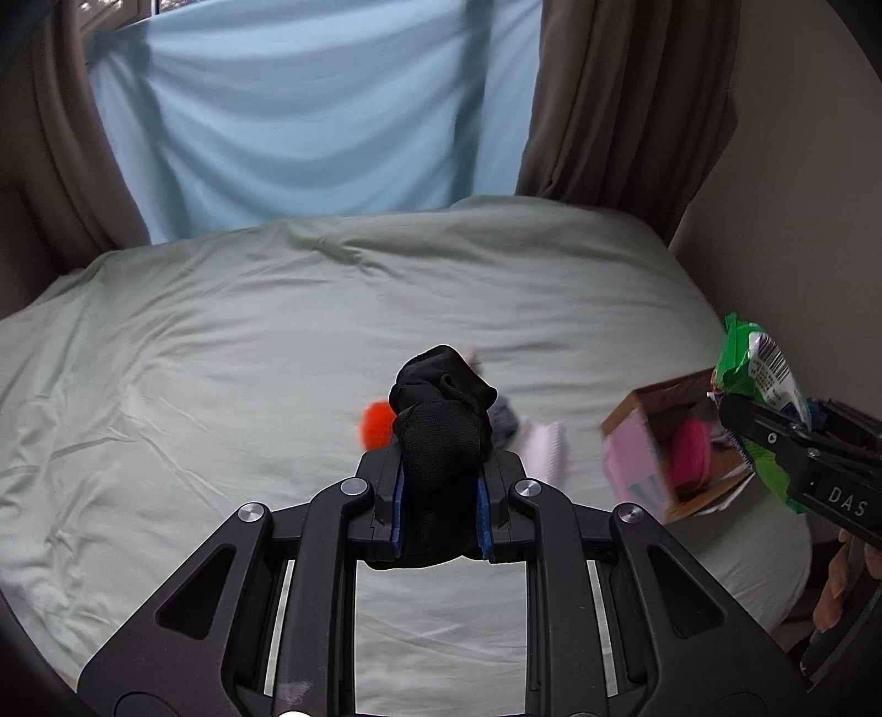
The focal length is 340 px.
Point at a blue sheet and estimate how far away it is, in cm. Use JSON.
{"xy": [309, 127], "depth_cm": 71.0}
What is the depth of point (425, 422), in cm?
9.8
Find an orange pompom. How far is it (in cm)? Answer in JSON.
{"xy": [376, 425], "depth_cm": 37.0}
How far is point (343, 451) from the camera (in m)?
0.400
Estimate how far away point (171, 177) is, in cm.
67.9
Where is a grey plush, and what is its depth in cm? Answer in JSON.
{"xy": [505, 422], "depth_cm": 37.5}
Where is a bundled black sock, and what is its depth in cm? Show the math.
Pixel: (441, 436)
Endpoints: (400, 458), (490, 453)
Size in the image = √((490 − 400)² + (458 − 453)²) = 90 px
Real size ≈ 2.7 cm
Distance from the camera = focal length × real size ÷ size in the image = 340 × 2.7 ÷ 90 = 10.2 cm
